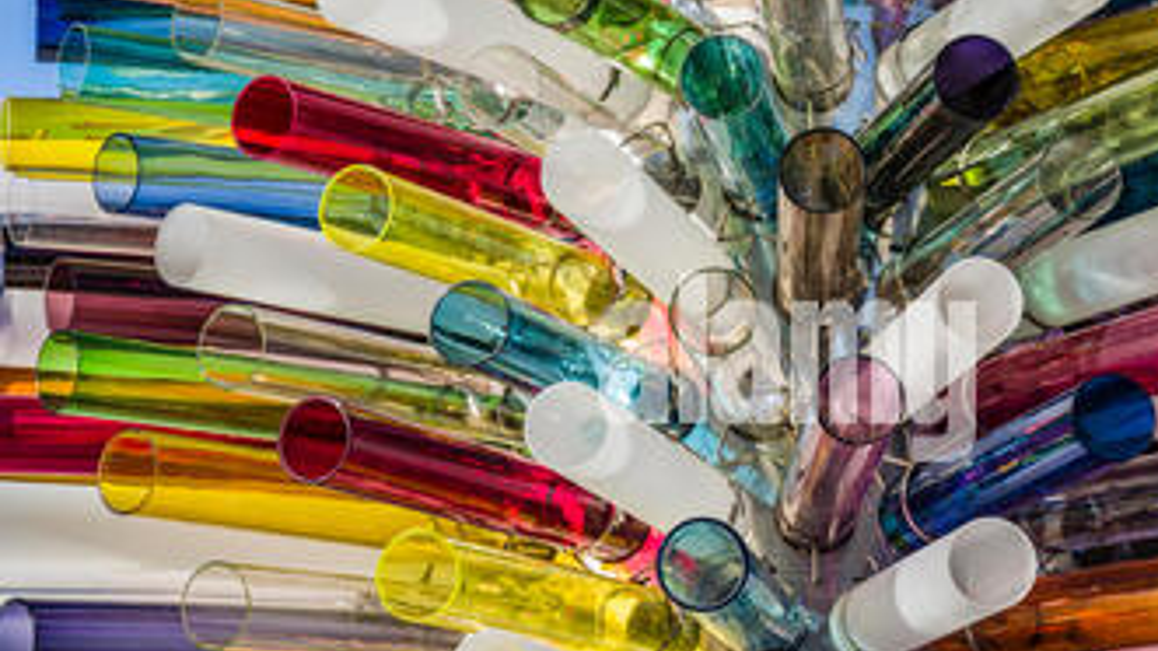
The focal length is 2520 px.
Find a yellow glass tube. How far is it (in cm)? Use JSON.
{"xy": [547, 607], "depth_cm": 184.7}
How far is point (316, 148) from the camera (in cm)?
196.1
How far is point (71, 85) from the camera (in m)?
2.149
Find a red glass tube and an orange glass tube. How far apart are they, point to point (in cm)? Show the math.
Red glass tube: pixel (453, 481), depth ~ 187.9 cm
Orange glass tube: pixel (1142, 607), depth ~ 182.2 cm
Difference in the image plane ~ 51.4 cm
Depth difference = 187.9 - 182.2 = 5.7 cm
Straight-line distance = sqrt(difference in the image plane**2 + depth difference**2) = sqrt(51.4**2 + 5.7**2) = 51.7 cm
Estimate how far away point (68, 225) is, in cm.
214.7
